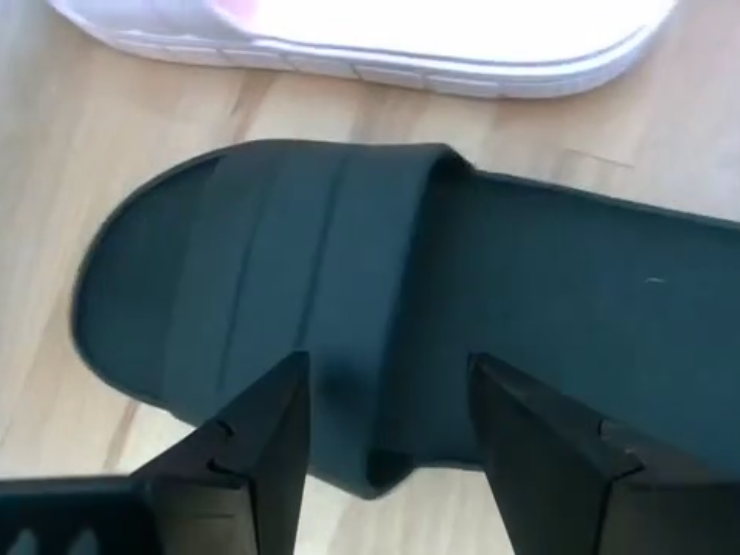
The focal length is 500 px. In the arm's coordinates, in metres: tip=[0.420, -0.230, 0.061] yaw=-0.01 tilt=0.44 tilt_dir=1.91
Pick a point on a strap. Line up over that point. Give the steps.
Strap: pixel (262, 264)
Where the gripper would land: (391, 365)
Offset right in the picture ≈ -0.035 m
Offset up in the picture ≈ 0.026 m
Picture right, in the arm's axes = (cos(yaw), sin(yaw)) = (cos(-0.01), sin(-0.01)) = (1.000, -0.010)
Picture up, in the arm's axes = (-sin(yaw), cos(yaw)) = (0.010, 1.000)
Move = offset right · picture right + offset up · picture up = -0.035 · (1.000, -0.010) + 0.026 · (0.010, 1.000) = (-0.035, 0.026) m
Goal = tip + move = (0.420, -0.230) + (-0.035, 0.026) = (0.385, -0.204) m
Distance to move = √((-0.035)² + 0.026²) = 0.044 m
Lined up before moving (within 0.02 m)? 0.044 ≥ 0.02, so no
